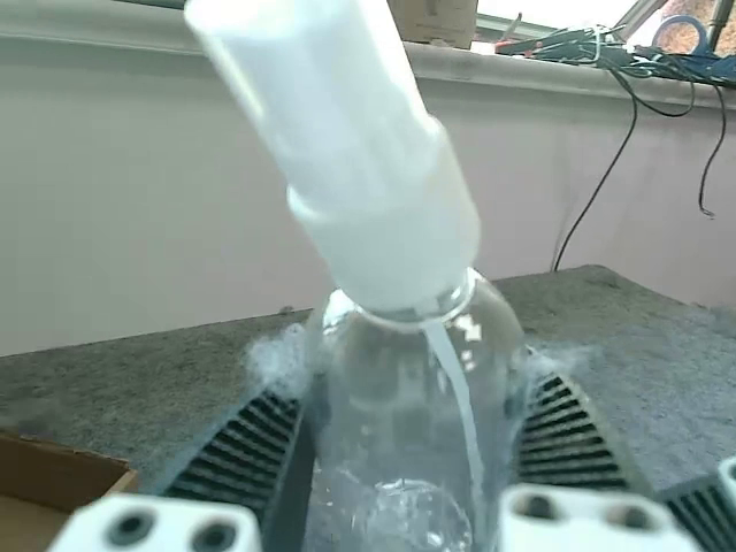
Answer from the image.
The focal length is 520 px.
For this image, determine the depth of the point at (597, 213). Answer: Around 0.685 metres.
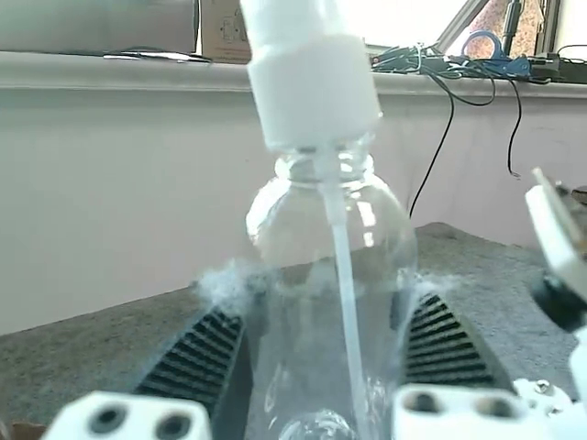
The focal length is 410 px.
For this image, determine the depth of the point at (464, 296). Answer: Around 0.495 metres.
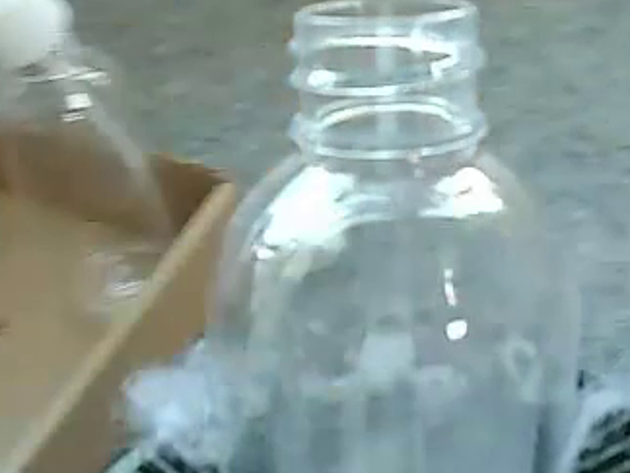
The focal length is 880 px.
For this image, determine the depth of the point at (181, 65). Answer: Around 0.375 metres.
